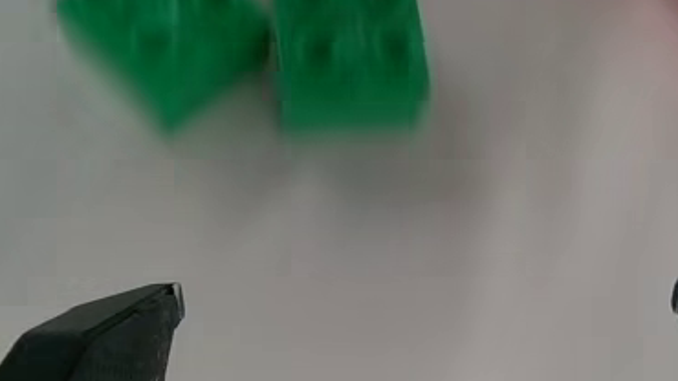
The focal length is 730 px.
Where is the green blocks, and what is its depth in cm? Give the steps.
Position in the image: (352, 46)
Edge pixels: (274, 52), (423, 47)
Size in the image = sqrt((423 - 274)**2 + (52 - 47)**2) = 149 px
Physical size ~ 3.2 cm
Distance from the camera = focal length * physical size / size in the image = 730 * 3.2 / 149 = 15.7 cm
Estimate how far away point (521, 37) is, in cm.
18.8
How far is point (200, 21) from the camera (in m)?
0.16
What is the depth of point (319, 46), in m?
0.16
